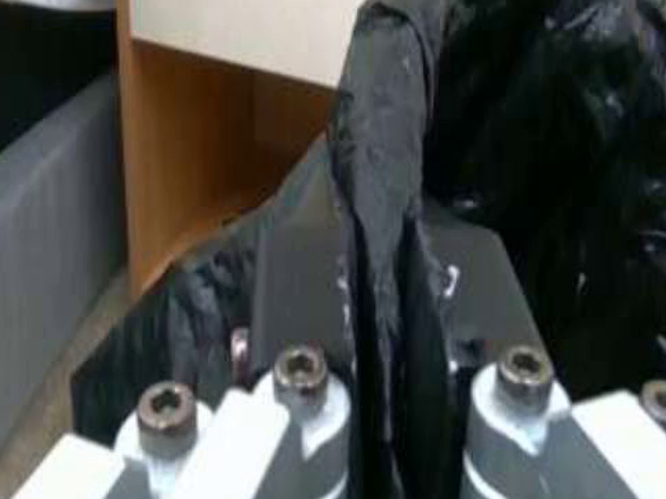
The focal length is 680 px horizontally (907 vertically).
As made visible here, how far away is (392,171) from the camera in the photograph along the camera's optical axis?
129mm

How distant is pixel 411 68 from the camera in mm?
144

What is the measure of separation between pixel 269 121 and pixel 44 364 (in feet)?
1.308

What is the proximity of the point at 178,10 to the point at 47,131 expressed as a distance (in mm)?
238

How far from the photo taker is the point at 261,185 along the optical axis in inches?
35.45

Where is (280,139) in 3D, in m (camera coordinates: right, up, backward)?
(-0.075, 0.116, -0.946)

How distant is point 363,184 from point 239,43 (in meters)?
0.382

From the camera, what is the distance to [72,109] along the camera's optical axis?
2.265ft

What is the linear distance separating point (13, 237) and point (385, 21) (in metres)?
0.530

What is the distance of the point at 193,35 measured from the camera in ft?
1.629

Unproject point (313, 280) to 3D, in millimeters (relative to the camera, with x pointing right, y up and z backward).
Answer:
(-3, -4, -108)

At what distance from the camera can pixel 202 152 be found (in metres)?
0.779

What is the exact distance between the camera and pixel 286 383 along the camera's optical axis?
0.091m

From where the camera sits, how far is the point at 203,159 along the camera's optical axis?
2.567 feet

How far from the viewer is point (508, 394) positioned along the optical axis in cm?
9.3

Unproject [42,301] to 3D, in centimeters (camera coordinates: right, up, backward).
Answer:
(-28.7, -3.8, -65.3)

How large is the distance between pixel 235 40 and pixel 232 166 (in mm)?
387

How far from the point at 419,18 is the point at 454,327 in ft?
0.230
